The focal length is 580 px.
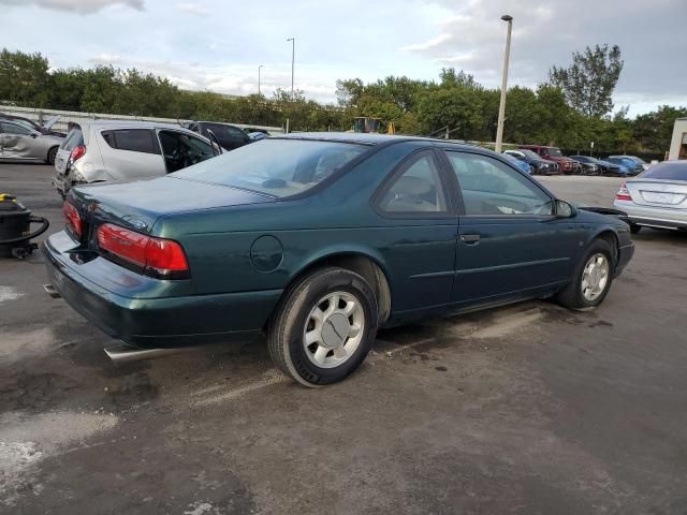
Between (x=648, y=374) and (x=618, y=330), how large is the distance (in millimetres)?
1025

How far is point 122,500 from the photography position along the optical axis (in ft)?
7.86

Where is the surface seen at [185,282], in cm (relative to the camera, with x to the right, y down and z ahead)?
(-78, 12, 289)

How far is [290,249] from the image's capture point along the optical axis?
3.16 meters

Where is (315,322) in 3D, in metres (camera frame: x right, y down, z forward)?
(-0.16, 0.38, 3.38)

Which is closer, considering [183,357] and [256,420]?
[256,420]

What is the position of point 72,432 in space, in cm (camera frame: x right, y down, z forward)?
(-134, 87, 288)

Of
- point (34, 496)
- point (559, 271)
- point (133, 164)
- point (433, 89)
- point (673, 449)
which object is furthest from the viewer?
point (433, 89)

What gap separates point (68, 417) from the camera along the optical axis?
3020 millimetres

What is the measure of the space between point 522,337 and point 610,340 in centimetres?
74

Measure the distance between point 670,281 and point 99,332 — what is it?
642cm

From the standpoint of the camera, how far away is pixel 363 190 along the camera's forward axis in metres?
3.56

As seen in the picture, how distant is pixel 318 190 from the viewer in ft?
11.2

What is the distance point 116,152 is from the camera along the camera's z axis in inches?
347

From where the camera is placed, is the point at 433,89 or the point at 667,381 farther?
the point at 433,89

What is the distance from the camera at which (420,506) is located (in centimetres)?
246

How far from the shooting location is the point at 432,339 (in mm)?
4461

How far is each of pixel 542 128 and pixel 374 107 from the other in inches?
684

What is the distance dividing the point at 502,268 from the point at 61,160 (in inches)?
294

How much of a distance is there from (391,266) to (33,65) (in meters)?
52.2

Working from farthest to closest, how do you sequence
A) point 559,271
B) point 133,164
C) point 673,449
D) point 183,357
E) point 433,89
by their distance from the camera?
point 433,89 → point 133,164 → point 559,271 → point 183,357 → point 673,449

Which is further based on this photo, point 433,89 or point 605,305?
point 433,89

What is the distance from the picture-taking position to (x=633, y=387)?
379 centimetres
